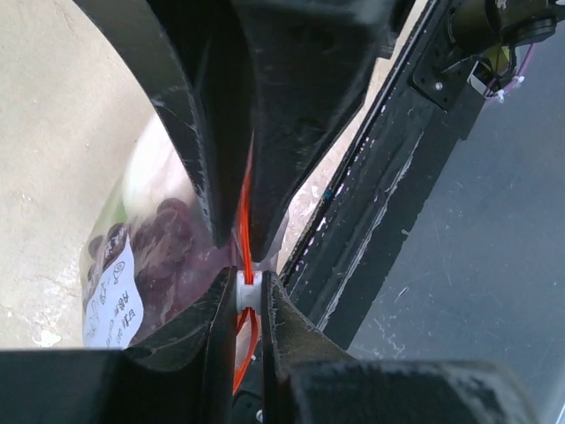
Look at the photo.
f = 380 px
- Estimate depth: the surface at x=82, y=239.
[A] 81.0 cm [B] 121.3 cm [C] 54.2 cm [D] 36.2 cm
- D
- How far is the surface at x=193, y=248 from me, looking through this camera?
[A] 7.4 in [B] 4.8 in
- A
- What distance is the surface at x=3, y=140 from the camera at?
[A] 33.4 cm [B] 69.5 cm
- A
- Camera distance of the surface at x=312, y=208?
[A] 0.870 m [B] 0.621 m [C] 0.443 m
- C
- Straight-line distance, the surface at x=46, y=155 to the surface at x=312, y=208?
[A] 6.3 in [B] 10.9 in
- B
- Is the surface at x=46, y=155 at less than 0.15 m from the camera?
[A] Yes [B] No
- B
